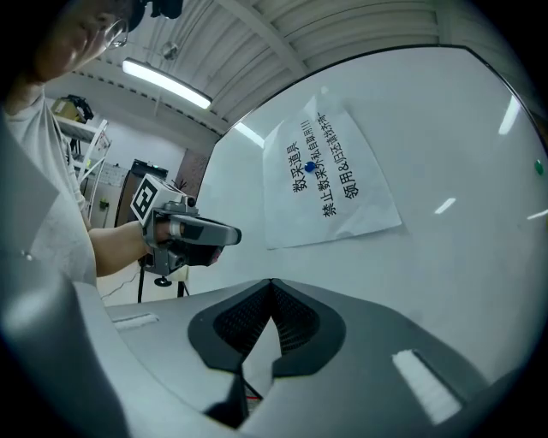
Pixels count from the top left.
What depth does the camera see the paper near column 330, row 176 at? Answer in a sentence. From the viewpoint of this photo, the paper near column 330, row 176 is 18.2 centimeters away.
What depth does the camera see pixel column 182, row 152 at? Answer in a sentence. From the viewpoint of this photo, pixel column 182, row 152 is 397.4 centimeters away.
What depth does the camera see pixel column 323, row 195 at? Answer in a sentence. From the viewpoint of this photo, pixel column 323, row 195 is 18.4 centimeters away.
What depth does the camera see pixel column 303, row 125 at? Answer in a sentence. From the viewpoint of this photo, pixel column 303, row 125 is 24.2 centimeters away.
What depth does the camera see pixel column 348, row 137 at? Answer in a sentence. From the viewpoint of this photo, pixel column 348, row 137 is 17.1 centimeters away.
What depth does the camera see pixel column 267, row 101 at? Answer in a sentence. From the viewpoint of this photo, pixel column 267, row 101 is 39.6 centimeters away.
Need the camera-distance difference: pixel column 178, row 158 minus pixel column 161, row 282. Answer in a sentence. Subtracting the depth of pixel column 161, row 282 from that of pixel column 178, row 158 gives 241.0 centimeters.
